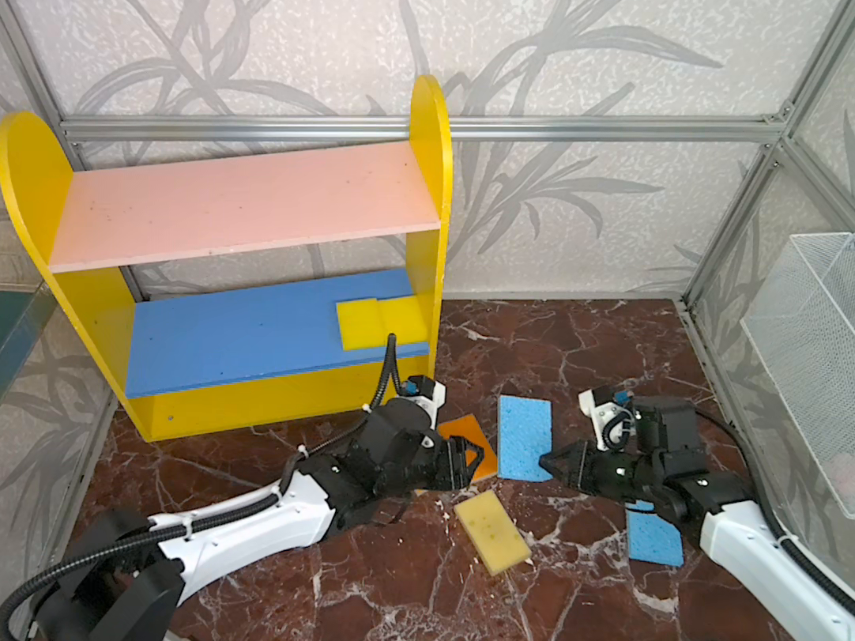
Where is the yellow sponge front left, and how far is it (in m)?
(362, 327), 0.963 m
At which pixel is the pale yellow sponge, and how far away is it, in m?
(485, 525), 0.902 m
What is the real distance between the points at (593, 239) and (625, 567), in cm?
63.4
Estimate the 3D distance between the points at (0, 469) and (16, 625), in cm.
23.6
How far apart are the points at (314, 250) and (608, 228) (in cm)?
59.2
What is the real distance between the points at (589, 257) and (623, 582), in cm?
64.7
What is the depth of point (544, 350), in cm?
115.5
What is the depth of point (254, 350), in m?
0.96
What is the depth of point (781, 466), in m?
1.01
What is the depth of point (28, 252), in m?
0.68
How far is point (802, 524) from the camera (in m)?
0.96
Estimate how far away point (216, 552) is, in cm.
48.3
